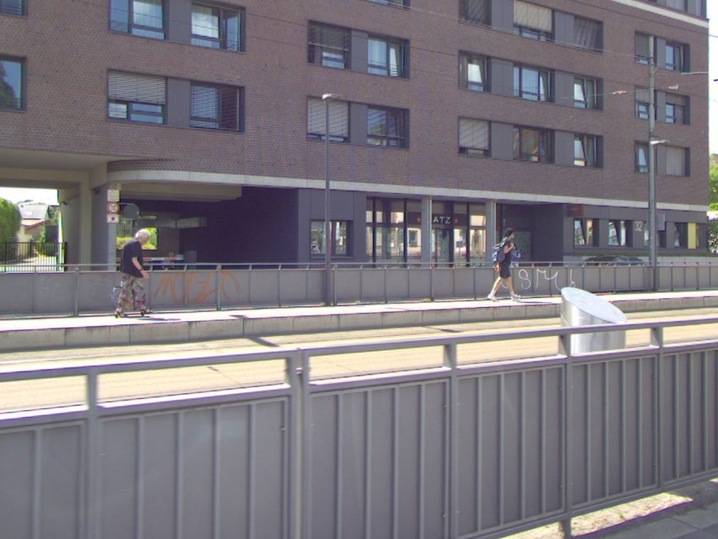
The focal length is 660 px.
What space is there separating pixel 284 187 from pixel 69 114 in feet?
28.3

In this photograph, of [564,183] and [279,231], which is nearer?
[279,231]

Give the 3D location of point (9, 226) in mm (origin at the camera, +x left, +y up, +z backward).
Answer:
(27796, 3257, -51301)

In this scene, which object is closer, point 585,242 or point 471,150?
point 471,150

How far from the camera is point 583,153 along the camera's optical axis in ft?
114

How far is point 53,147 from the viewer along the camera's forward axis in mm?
21095

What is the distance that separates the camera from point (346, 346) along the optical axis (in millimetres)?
10444

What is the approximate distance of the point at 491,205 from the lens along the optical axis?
102 feet

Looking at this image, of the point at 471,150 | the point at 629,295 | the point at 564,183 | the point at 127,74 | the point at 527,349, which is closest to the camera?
the point at 527,349

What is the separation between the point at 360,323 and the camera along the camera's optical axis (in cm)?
1314

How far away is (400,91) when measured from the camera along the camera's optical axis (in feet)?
91.5

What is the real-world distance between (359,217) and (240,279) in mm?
13357

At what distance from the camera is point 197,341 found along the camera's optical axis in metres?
11.0

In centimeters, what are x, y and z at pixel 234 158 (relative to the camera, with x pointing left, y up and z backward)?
(461, 393, -2410)

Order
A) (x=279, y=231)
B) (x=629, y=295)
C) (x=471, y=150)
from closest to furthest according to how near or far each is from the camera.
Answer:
(x=629, y=295), (x=279, y=231), (x=471, y=150)

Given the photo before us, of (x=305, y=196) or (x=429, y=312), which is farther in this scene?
(x=305, y=196)

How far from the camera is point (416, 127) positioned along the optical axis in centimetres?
2845

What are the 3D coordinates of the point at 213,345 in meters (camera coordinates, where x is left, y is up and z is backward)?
(2.28, -1.13, -10.30)

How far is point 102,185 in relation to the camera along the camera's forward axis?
77.1 ft

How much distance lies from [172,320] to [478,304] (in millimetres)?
6913

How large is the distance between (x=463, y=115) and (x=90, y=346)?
23252mm

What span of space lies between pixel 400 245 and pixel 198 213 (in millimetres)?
11308

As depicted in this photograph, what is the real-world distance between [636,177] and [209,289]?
2959cm
